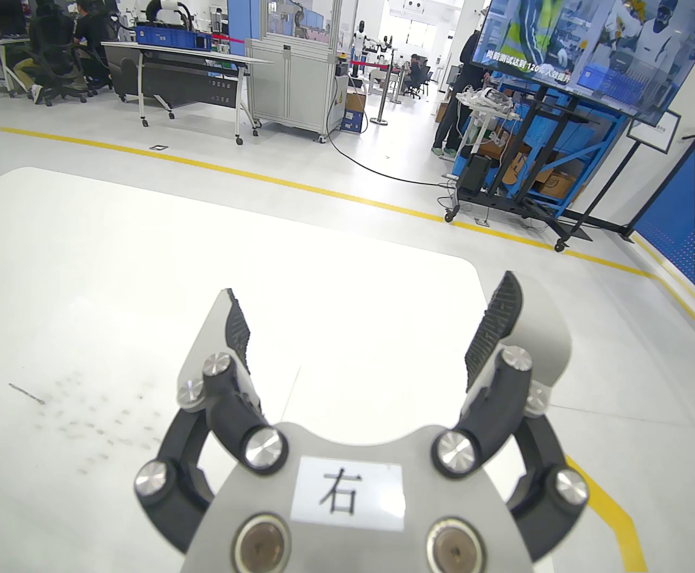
Along the camera's viewing axis, the point at (609, 45) is 1.4 meters out.
The camera is separated from the point at (126, 16) by 3.0 meters.
The real-world distance between the point at (392, 156) and the point at (126, 16) is approximately 4.0 meters.
The point at (584, 457) lies at a distance from the point at (609, 45) of about 2.3 meters.
